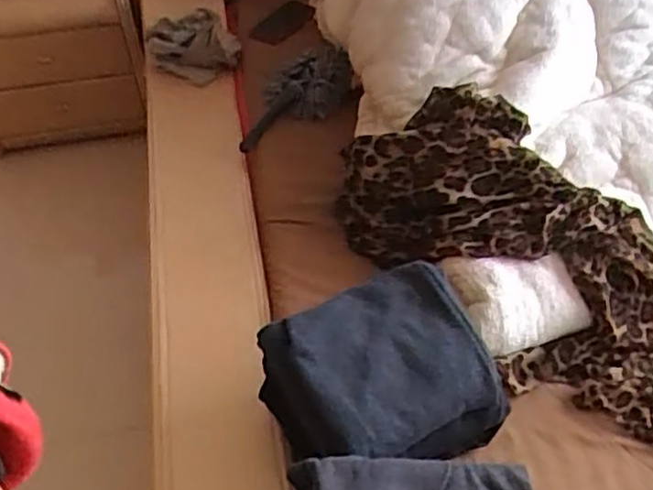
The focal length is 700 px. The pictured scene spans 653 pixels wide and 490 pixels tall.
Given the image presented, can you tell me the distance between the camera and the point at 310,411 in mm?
865

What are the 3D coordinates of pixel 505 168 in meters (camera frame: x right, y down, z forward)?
(0.286, -0.123, 1.118)

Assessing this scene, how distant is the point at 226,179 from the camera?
141.0 cm

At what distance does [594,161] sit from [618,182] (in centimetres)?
5.2

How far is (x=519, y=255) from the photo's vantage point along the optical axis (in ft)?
3.532

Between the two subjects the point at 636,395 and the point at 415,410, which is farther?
the point at 636,395

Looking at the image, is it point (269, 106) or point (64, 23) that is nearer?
point (269, 106)

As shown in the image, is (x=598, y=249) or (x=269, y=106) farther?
(x=269, y=106)

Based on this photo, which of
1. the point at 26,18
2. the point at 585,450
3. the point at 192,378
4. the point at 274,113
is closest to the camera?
the point at 585,450

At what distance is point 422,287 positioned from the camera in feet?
3.063

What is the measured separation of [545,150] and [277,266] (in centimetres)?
49.8

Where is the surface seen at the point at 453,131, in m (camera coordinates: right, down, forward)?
(0.207, -0.185, 1.136)

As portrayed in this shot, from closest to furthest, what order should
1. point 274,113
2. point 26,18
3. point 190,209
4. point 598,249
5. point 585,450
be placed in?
point 585,450
point 598,249
point 190,209
point 274,113
point 26,18

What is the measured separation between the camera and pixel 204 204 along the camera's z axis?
137.0 centimetres

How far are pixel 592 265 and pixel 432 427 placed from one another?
1.287 ft

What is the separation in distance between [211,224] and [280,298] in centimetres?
20.8

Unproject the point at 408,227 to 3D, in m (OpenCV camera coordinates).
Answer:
(0.136, -0.029, 1.153)

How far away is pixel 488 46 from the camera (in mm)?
1250

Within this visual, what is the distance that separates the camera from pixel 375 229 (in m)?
1.193

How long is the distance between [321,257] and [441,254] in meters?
0.227

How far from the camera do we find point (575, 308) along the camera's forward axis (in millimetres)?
1046

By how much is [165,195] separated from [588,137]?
80.5cm

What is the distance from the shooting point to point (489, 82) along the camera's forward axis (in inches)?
49.02
